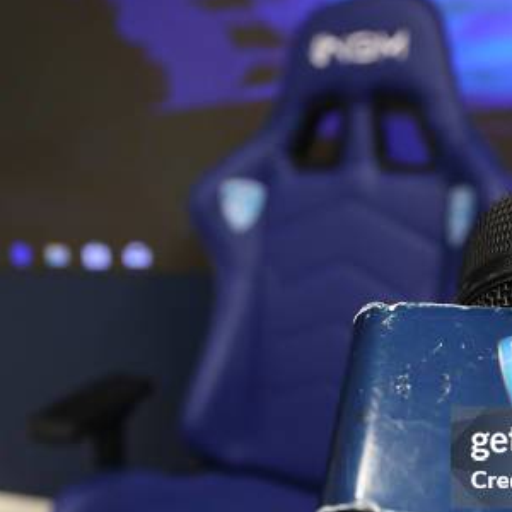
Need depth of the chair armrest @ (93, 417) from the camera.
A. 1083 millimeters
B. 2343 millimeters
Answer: A. 1083 millimeters
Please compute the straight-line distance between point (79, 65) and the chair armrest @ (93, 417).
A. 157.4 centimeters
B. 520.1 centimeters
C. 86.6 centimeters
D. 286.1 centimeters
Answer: C. 86.6 centimeters
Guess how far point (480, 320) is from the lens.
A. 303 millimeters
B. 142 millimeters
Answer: A. 303 millimeters
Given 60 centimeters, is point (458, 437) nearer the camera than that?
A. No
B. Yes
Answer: B. Yes
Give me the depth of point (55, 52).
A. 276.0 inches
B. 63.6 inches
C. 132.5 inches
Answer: B. 63.6 inches
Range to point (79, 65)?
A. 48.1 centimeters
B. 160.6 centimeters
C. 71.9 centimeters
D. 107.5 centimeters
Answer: B. 160.6 centimeters
